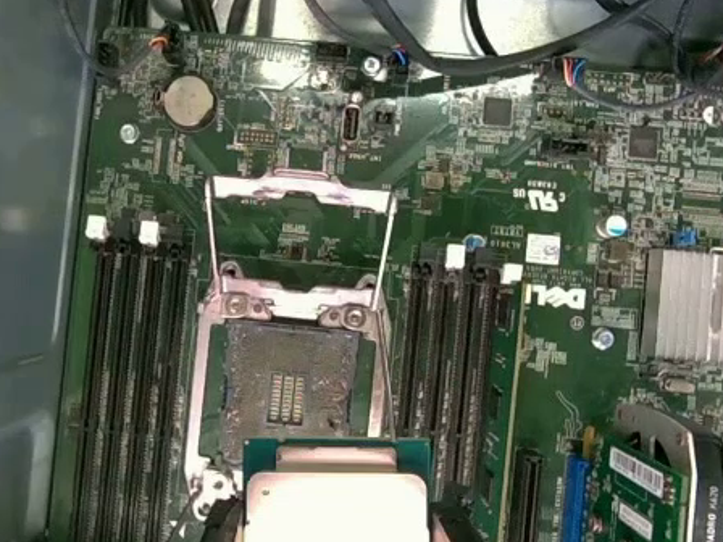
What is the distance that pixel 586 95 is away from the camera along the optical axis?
0.247m

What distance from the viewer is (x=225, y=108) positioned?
0.255 m

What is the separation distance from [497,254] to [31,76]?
0.183 m

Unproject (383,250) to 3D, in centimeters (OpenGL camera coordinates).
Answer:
(0.8, 0.8, -25.4)

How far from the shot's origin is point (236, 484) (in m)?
0.250

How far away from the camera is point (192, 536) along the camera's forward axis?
252 millimetres

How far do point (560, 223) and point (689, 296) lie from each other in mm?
53

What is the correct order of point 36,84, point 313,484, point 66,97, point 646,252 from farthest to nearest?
point 646,252
point 66,97
point 36,84
point 313,484

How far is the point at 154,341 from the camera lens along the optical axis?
24.9cm

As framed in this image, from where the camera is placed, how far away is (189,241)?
253 mm

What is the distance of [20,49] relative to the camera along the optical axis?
0.637 feet

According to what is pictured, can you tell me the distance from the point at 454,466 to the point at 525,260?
0.282ft

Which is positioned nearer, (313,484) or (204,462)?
(313,484)

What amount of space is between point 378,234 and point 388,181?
0.071 feet

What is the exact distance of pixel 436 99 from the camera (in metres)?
0.260

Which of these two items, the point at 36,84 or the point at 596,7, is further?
the point at 596,7

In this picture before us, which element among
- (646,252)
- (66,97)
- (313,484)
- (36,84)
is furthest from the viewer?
(646,252)

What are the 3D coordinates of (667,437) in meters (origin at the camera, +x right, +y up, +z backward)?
(0.093, -0.051, -0.206)

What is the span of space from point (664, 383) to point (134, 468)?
0.212 meters

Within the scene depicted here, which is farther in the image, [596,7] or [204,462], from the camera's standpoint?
[596,7]

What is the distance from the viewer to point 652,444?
214mm

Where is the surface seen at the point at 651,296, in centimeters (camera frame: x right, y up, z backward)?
(11.1, -1.0, -25.8)

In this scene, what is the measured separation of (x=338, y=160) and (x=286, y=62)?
1.79 inches
